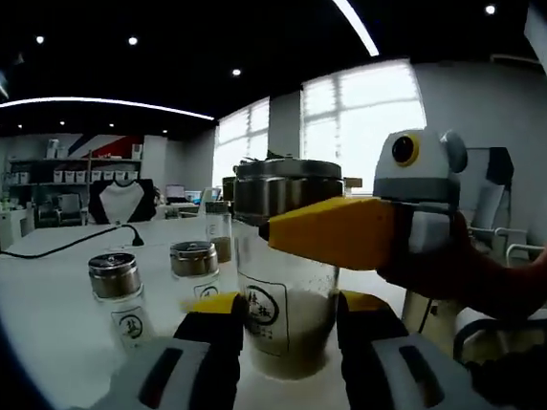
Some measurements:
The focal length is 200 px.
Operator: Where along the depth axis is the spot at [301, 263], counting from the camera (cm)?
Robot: About 8.2 cm
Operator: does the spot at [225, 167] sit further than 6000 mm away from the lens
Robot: No
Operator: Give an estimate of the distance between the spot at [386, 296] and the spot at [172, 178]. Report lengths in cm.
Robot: About 542.0 cm
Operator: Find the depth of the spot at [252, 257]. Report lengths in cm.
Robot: About 8.7 cm
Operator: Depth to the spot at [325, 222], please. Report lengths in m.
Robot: About 0.059 m
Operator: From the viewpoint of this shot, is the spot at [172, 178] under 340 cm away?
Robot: No
